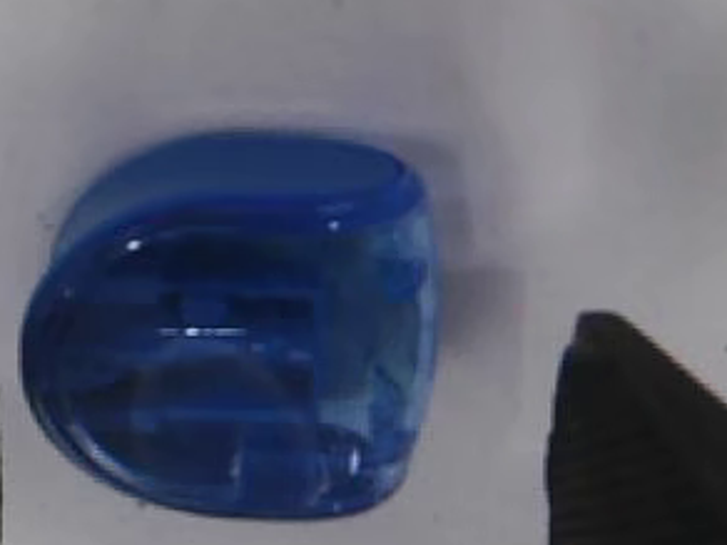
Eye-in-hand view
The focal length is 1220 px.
Does the blue pencil sharpener stretch wider than 3 in? Answer in JSON. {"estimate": false}
